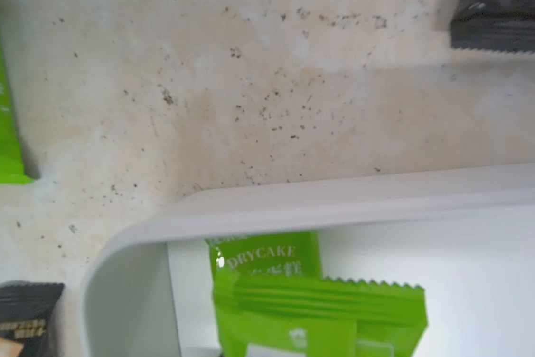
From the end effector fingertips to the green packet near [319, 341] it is 3 cm.
